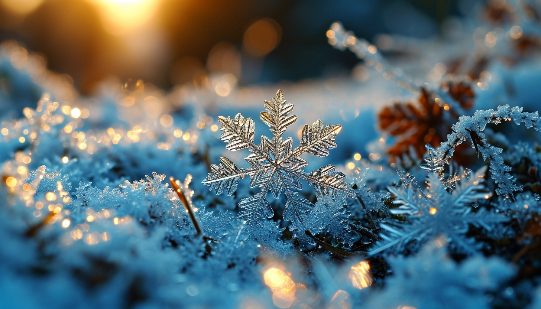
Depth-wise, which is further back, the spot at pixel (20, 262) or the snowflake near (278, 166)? The snowflake near (278, 166).
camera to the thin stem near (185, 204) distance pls About 6.1 cm.
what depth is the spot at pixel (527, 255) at About 5.2 cm.
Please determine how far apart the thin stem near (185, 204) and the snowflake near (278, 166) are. About 1.7 cm.
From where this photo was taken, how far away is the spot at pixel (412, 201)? About 5.7 cm.
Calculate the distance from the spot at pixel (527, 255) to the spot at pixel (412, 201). About 1.6 cm.
